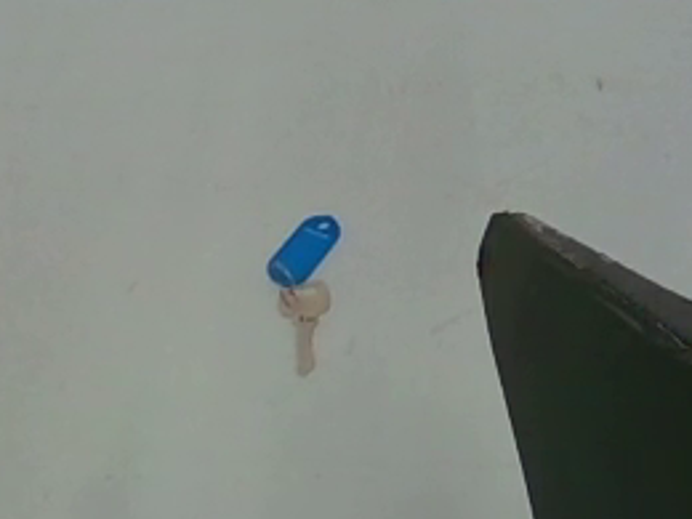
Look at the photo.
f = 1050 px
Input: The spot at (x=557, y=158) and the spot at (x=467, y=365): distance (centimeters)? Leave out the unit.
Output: 13.6
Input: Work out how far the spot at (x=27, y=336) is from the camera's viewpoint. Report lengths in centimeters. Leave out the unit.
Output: 52.4
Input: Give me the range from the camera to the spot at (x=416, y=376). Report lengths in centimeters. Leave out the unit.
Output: 48.5
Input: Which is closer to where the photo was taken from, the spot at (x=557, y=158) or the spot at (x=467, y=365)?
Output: spot at (x=467, y=365)
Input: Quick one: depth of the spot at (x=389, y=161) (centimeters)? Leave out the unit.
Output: 57.2
